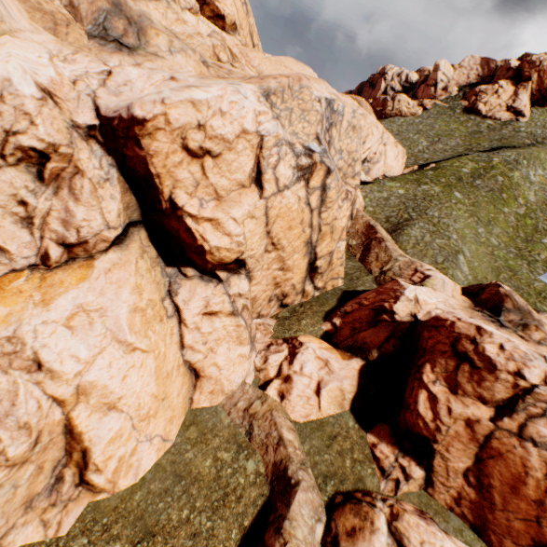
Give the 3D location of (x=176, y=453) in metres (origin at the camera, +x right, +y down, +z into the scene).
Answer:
(-4.67, 8.66, 14.28)

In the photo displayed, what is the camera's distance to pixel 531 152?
156 feet

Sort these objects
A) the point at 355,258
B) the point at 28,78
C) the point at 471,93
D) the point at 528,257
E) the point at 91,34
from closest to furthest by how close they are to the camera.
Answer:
the point at 28,78 < the point at 91,34 < the point at 355,258 < the point at 528,257 < the point at 471,93

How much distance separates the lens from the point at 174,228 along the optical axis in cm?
1580

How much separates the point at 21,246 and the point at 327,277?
1994cm

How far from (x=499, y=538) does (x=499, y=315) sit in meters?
15.7

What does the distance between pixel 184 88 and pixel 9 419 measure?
49.8 ft

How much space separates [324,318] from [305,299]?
8.14ft

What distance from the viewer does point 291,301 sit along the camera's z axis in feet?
78.9

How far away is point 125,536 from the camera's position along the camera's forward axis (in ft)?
37.6

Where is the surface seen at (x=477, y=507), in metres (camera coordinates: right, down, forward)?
(9.13, 10.47, 13.53)

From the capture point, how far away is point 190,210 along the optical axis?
49.3 feet

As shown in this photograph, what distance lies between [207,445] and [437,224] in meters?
31.5

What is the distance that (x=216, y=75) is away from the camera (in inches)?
830

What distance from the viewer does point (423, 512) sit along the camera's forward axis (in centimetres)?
1359

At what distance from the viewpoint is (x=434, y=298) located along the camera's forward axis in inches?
915

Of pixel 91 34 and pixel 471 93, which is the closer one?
pixel 91 34

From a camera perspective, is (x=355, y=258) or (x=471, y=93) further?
(x=471, y=93)

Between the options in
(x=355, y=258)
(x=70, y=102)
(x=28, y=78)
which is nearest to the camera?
(x=28, y=78)

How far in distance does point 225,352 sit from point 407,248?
875 inches

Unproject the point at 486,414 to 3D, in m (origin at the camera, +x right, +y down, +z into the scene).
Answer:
(10.06, 6.64, 14.27)

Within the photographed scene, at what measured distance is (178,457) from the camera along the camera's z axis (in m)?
14.2

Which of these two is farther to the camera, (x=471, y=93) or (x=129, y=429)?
(x=471, y=93)
